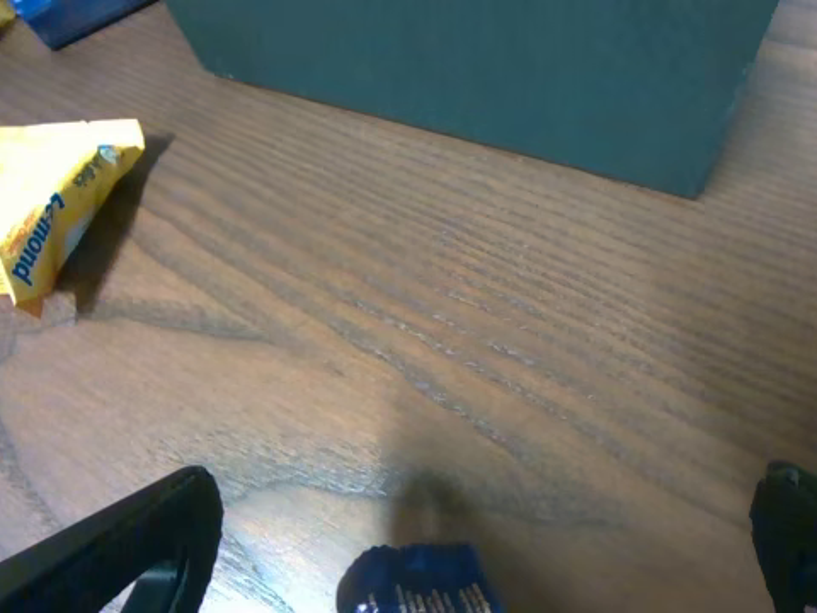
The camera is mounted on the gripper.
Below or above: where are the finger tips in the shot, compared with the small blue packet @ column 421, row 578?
above
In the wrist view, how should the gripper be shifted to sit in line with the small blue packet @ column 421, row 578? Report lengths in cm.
left: 1.3 cm, then down: 3.2 cm
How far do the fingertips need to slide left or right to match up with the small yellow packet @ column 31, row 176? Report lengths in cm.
left: 14.5 cm
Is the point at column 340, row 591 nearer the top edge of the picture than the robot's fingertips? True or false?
false
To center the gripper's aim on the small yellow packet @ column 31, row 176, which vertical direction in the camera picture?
up
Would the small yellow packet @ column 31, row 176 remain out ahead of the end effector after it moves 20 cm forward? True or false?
false
